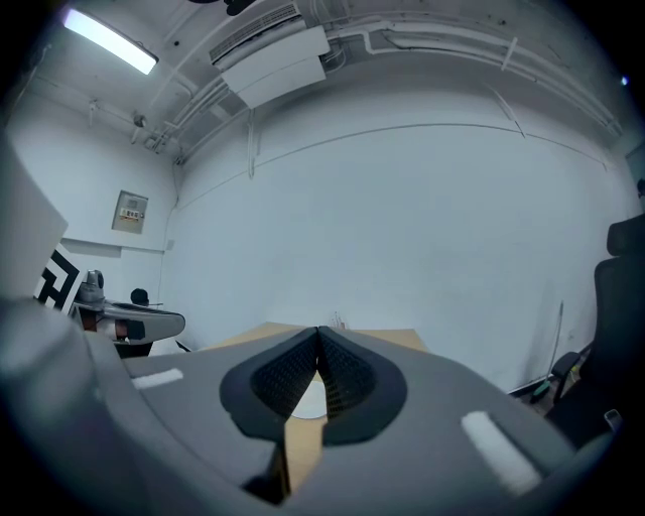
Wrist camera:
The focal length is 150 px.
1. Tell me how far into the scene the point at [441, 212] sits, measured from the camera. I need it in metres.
0.748 metres.
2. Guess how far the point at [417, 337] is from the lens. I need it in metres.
Maybe 0.627 metres.
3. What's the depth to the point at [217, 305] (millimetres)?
It's 1318 millimetres away.
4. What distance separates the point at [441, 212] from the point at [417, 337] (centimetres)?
roughly 71.3 centimetres
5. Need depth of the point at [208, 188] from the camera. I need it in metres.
Approximately 1.595 metres.
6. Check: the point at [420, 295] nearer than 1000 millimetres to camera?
yes
